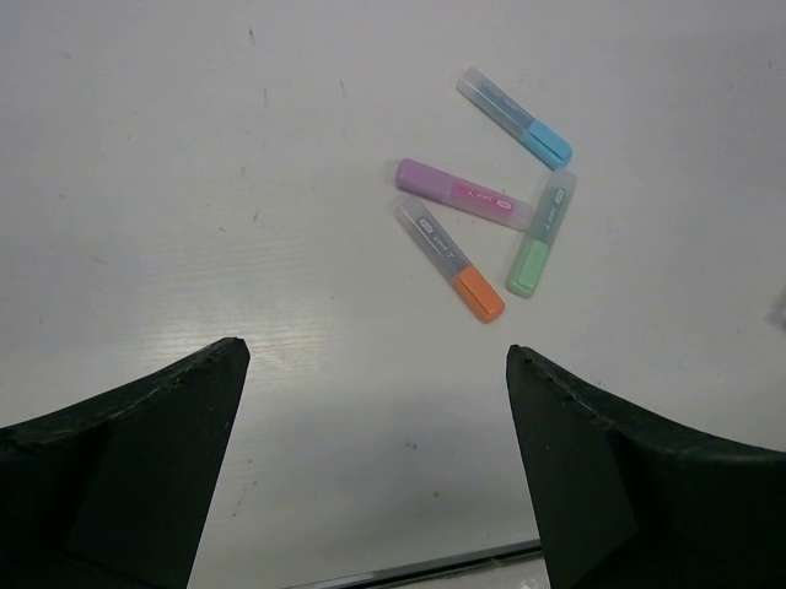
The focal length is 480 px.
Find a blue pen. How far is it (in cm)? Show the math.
Pixel: (553, 150)
Endpoints: (463, 76), (567, 162)
Apparent span = √((567 − 463)² + (162 − 76)²) = 135 px
Physical span ≈ 11.6 cm
Distance from the camera = focal length × physical span / apparent span = 480 × 11.6 / 135 = 41.2 cm
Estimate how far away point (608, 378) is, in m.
0.396
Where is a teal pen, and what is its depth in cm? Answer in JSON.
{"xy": [525, 273], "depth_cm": 39.0}
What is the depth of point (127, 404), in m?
0.092
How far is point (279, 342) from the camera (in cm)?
35.8
